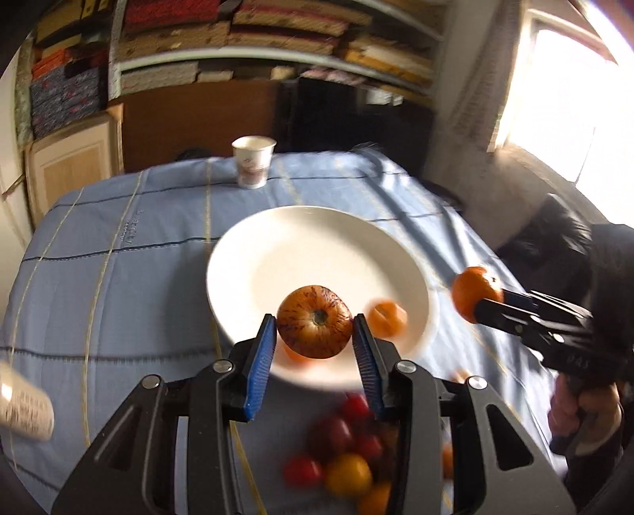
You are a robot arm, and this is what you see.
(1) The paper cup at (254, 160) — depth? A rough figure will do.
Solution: 39 cm.
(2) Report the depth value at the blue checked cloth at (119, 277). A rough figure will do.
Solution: 24 cm.
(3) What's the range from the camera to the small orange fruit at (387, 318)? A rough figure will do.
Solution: 22 cm.
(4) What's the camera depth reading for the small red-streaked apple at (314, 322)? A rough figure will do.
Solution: 12 cm.
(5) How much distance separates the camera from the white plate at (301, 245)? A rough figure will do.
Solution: 33 cm.
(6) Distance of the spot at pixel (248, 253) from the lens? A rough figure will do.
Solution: 28 cm.
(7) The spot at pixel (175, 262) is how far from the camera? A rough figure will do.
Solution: 27 cm.
